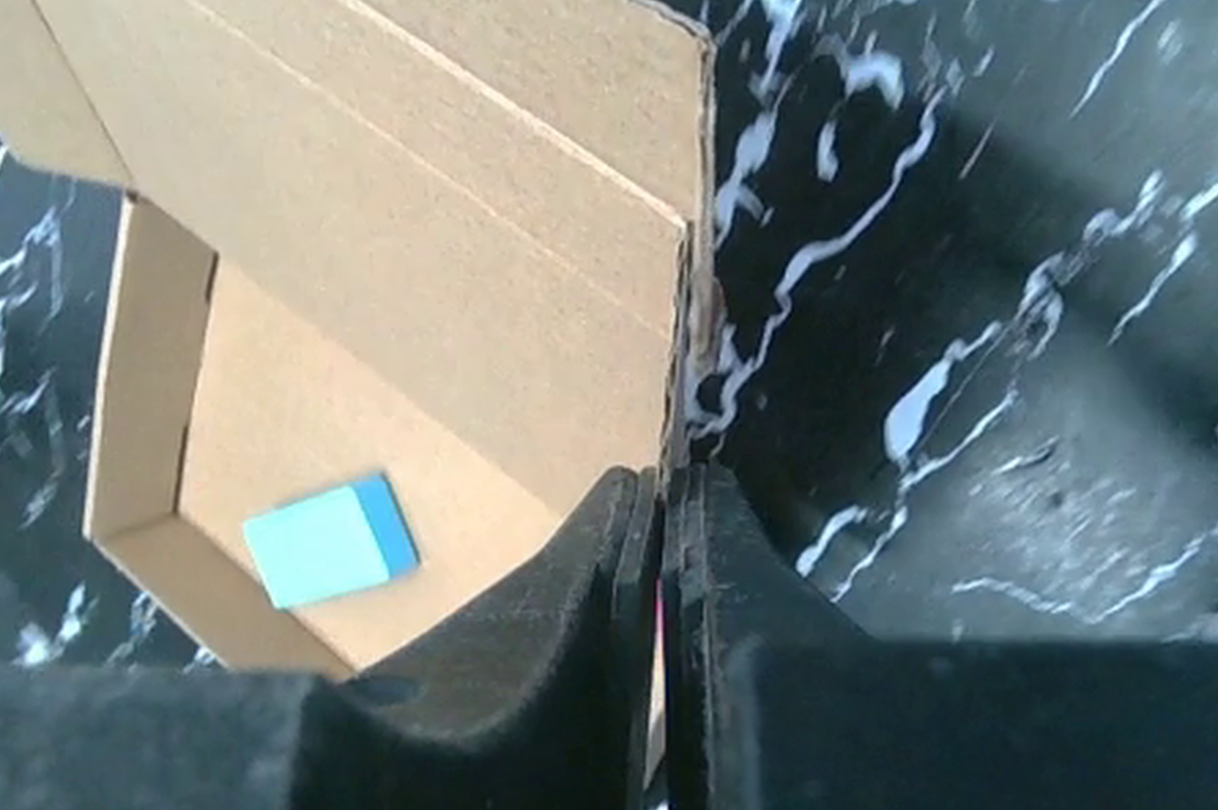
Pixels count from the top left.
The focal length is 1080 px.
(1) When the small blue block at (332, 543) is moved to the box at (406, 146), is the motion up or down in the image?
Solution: up
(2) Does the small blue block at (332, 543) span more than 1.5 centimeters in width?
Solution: yes
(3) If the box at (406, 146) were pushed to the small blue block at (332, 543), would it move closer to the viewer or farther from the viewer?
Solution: farther
